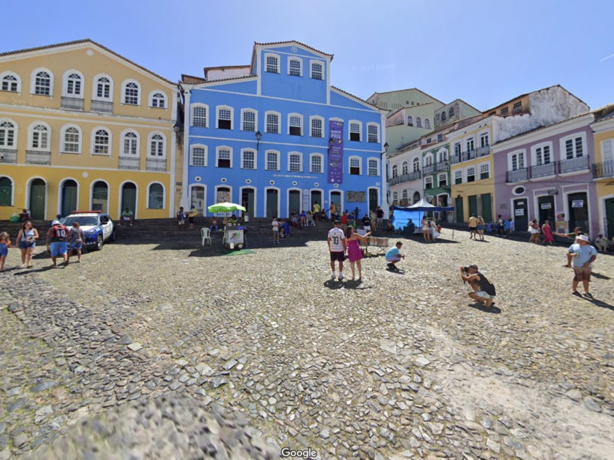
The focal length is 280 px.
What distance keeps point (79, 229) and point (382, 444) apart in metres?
11.2

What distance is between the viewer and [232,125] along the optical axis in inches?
898

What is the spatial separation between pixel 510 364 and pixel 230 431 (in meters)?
3.64

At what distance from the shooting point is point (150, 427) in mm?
2469

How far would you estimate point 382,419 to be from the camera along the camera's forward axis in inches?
109

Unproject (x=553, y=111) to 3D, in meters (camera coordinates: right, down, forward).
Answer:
(22.41, -10.84, 25.55)

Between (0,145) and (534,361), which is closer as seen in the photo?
(534,361)

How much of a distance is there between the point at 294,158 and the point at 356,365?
22213 mm

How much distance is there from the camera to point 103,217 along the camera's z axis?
1401cm

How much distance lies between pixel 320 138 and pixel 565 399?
2404cm

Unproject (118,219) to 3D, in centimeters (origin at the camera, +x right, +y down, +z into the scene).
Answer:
(-1394, -80, 2005)

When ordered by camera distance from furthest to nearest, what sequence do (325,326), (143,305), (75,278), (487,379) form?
(75,278) → (143,305) → (325,326) → (487,379)

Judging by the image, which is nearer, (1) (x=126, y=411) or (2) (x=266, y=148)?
(1) (x=126, y=411)

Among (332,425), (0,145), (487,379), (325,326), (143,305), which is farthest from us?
(0,145)

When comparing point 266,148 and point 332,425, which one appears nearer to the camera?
point 332,425

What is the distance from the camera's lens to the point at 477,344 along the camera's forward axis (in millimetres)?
4260

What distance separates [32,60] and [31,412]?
27749 millimetres

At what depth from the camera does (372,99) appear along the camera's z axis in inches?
1643

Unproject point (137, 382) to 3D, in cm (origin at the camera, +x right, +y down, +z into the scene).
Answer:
(-197, 178, 316)

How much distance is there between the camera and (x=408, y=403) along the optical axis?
9.78 feet

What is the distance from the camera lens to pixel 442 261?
33.0ft

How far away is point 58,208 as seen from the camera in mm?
19223

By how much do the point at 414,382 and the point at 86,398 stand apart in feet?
12.0
